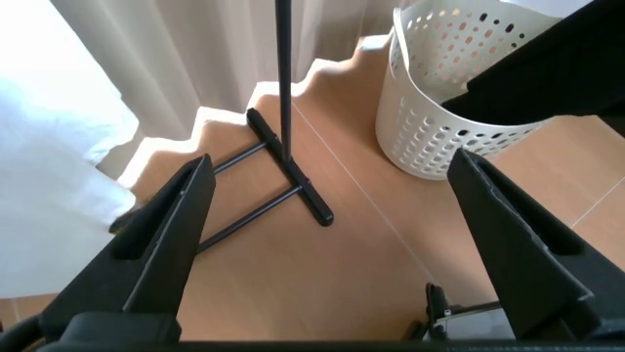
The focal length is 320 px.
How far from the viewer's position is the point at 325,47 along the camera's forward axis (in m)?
0.988

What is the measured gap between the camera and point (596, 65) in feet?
1.629

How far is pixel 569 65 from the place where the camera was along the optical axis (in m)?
0.526

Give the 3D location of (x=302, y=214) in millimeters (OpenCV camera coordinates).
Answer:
(-17, 101, 852)

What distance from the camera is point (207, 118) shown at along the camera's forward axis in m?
0.960

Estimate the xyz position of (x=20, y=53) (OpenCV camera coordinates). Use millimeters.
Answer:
(-327, -140, 361)

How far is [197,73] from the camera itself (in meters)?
0.804

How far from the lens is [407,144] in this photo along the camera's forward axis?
30.20 inches

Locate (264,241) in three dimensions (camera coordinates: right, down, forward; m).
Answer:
(-0.113, 0.165, 0.820)

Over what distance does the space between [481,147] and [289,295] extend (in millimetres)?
552

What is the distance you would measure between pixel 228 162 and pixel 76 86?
1.520 ft

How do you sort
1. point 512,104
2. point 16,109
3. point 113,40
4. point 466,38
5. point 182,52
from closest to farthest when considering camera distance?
point 16,109, point 113,40, point 512,104, point 182,52, point 466,38

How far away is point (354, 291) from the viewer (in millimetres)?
777

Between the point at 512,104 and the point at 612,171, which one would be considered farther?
the point at 612,171

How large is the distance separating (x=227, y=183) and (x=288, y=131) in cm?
26.2

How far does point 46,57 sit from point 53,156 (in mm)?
126

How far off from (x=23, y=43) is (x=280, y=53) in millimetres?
318

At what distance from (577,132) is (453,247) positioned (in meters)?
0.609

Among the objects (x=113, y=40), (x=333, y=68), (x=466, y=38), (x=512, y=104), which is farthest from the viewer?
(x=333, y=68)

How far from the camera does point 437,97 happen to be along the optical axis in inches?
40.21

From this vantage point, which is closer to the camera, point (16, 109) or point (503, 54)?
point (16, 109)

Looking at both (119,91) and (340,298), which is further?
(340,298)

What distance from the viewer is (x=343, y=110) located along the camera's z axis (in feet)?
3.285
